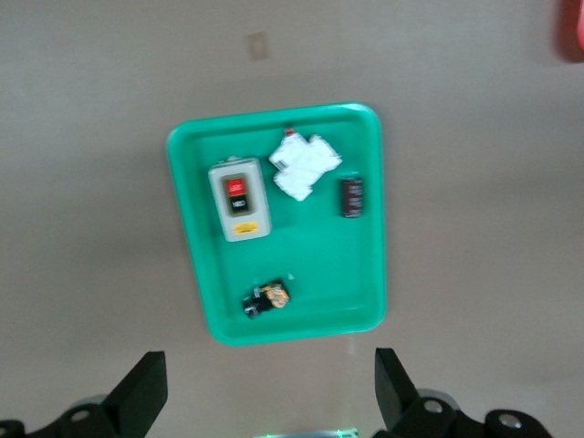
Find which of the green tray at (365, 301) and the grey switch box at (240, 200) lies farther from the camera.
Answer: the green tray
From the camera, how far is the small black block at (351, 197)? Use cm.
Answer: 46 centimeters
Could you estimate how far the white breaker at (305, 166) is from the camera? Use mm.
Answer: 442 millimeters
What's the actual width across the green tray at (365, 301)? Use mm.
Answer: 265 millimeters
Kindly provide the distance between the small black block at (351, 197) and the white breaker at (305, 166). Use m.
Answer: 0.08 meters
